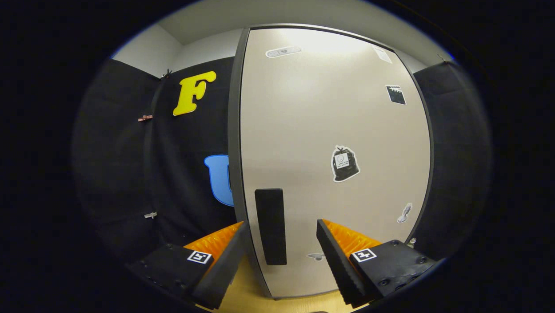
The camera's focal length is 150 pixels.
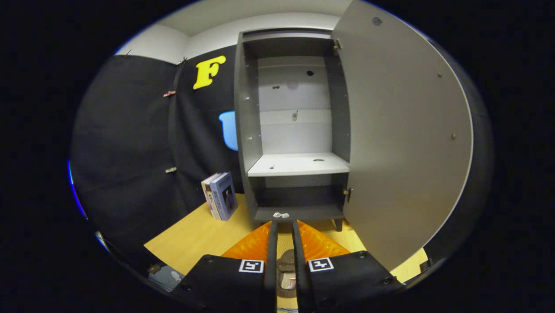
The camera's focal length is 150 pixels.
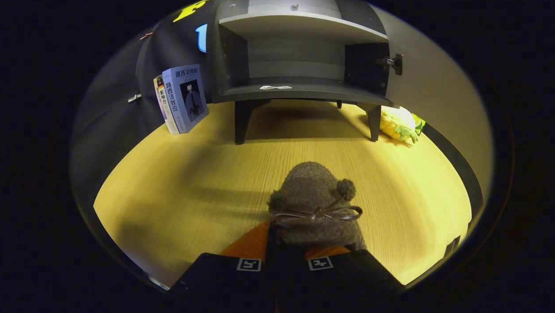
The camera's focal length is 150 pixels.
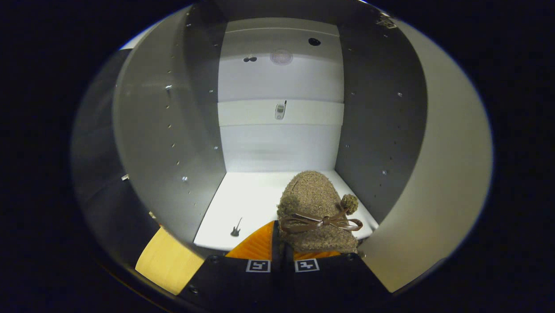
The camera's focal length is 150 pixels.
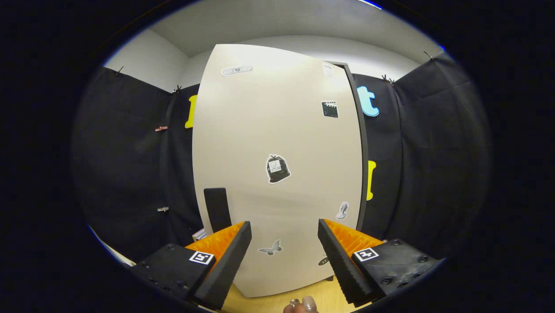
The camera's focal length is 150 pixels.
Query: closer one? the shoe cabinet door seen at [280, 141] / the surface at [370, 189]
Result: The shoe cabinet door seen at [280, 141] is closer.
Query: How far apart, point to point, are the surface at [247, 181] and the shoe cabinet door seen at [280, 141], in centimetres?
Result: The distance is about 9.7 centimetres.
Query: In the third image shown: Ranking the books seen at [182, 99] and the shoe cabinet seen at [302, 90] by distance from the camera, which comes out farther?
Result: It's the books.
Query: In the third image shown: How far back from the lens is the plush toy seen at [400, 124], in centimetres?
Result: Around 25.3 centimetres.
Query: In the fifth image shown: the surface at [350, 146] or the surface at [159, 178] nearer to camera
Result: The closer one is the surface at [350, 146].
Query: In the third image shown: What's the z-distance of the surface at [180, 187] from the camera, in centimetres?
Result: That's 21.4 centimetres.
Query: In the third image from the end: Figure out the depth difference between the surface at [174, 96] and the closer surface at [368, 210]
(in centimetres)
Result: Depth difference is 12.8 centimetres.
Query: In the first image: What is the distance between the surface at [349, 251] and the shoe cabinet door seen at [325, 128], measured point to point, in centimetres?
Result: About 14.1 centimetres apart.
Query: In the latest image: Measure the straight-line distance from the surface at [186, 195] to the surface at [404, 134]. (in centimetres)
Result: I'd say 153.3 centimetres.
